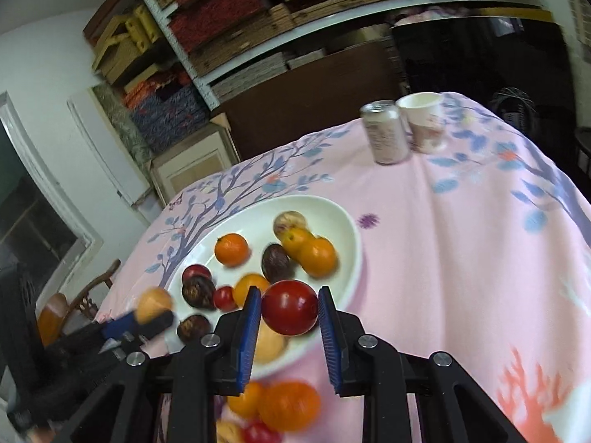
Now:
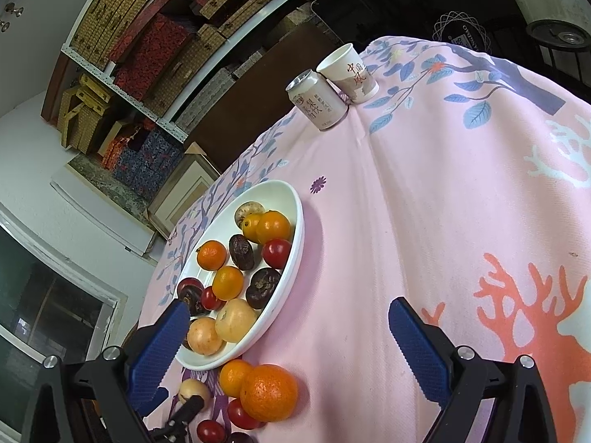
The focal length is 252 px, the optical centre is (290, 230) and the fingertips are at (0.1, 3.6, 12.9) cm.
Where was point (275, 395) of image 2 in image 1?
[300, 408]
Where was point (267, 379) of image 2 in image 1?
[293, 394]
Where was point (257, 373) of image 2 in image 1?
[282, 388]
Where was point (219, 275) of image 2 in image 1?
[246, 281]
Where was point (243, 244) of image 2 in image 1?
[282, 257]
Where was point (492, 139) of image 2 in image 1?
[541, 249]
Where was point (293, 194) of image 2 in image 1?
[352, 229]
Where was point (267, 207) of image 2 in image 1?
[315, 228]
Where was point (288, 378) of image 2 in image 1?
[315, 395]
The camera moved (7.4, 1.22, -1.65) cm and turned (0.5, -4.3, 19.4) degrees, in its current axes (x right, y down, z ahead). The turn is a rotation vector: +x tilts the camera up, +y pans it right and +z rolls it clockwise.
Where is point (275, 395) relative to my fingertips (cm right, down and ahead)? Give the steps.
Match in image 1: (300, 408)
Lens distortion: too large to triangulate
Depth by eye ≈ 14.4 cm
Right of the camera ≈ -1.0 cm
Down from the camera ≈ 11.2 cm
From the fingertips = (right, down, depth) - fingertips = (-1.0, 11.2, 14.4) - (0.1, 3.6, 12.9) = (-1.1, 7.6, 1.5) cm
Between the fingers? no
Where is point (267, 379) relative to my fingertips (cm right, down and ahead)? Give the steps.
Match in image 1: (293, 394)
Lens distortion: too large to triangulate
Depth by eye ≈ 15.2 cm
Right of the camera ≈ -1.6 cm
Down from the camera ≈ 10.3 cm
From the fingertips = (right, down, depth) - fingertips = (-1.6, 10.3, 15.2) - (0.1, 3.6, 12.9) = (-1.7, 6.7, 2.3) cm
Between the fingers? no
